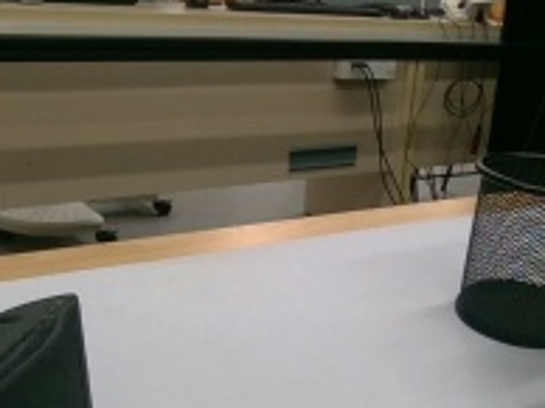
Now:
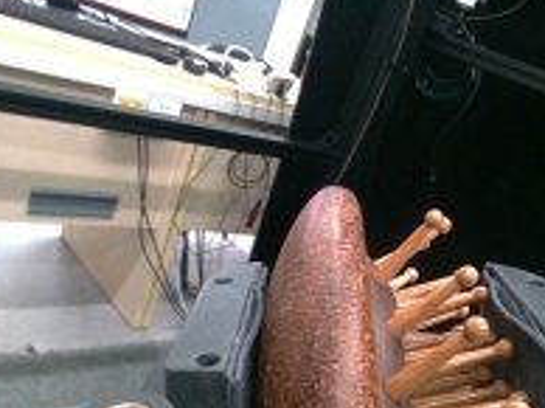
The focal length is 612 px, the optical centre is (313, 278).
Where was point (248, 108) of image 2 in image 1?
[455, 35]
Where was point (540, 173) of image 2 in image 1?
out of view
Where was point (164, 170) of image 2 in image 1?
[392, 113]
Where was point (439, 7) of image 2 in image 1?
out of view
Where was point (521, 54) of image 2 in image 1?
out of view
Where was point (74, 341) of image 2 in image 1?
hidden
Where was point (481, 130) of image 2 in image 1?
out of view
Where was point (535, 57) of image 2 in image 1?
out of view
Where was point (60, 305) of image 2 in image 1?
hidden
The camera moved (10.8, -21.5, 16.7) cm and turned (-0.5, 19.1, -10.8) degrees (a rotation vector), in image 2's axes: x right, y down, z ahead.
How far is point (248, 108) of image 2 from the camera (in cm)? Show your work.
Same point in image 1: (455, 35)
Lens distortion: small
Corrected for the turn = (455, 35) rotated by (0.5, -19.1, 10.8) degrees = (292, 48)
Shift in y = 48 − 108 = -60 px
Pixels from centre = 48 − 278 = -230 px
Depth = (focal length × move down − pixels from centre × move ahead) ÷ shift = (612 × (-21.5) − (-230) × 16.7) ÷ (-60) = (-13158 − (-3841)) ÷ (-60) = -9317 ÷ (-60) = 155.3 cm
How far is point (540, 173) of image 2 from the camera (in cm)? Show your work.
Same point in image 1: out of view, so can't triangulate
Depth by eye ≈ 127.1 cm
